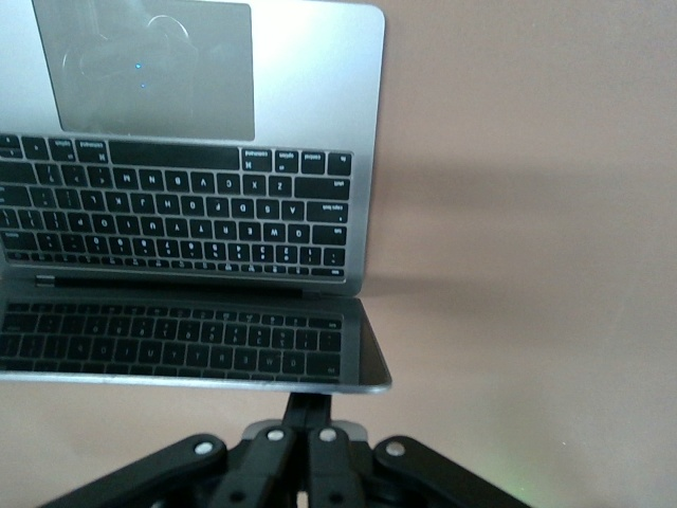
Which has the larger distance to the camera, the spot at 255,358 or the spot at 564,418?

the spot at 564,418

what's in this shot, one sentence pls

An open silver laptop with black keys appears upside down on a plain beige surface, its keys mirrored in the dark screen, with a black gripper at the bottom edge.

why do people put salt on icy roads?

To melt the ice

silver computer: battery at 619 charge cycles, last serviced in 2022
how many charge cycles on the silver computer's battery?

The battery is at 619 charge cycles.

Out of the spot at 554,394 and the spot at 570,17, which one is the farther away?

the spot at 554,394

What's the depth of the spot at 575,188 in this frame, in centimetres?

31.2 centimeters

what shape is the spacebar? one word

Rectangular

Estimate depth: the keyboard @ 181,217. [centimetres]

31.3 centimeters

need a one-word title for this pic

Laptop

